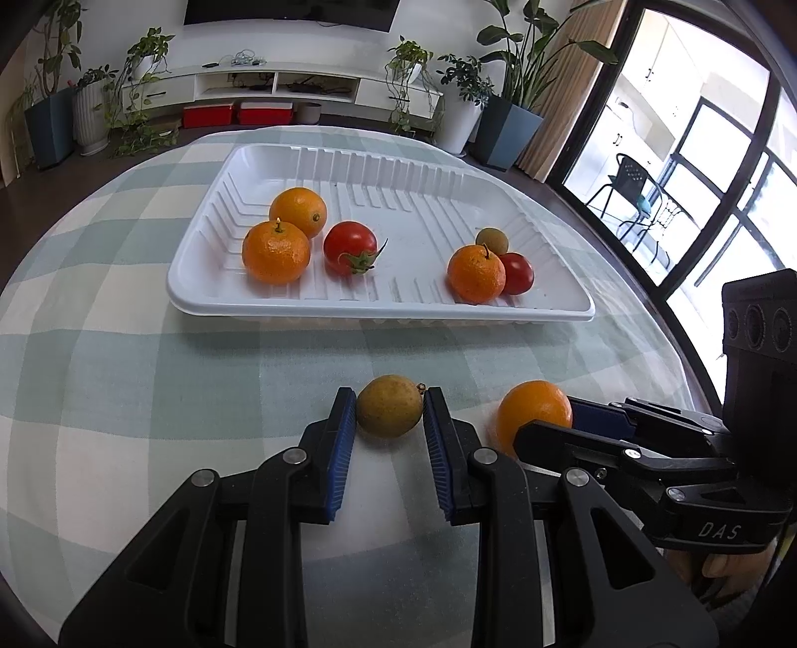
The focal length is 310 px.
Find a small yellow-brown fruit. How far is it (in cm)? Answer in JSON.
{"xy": [389, 406], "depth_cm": 12.1}
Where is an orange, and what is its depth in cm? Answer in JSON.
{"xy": [530, 411], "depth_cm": 12.8}
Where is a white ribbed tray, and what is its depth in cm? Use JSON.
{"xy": [378, 311], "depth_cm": 15.1}
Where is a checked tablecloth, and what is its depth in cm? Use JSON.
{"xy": [149, 379], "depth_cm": 12.2}
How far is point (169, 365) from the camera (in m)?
0.13
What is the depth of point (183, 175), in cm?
24.3
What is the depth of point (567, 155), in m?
2.25
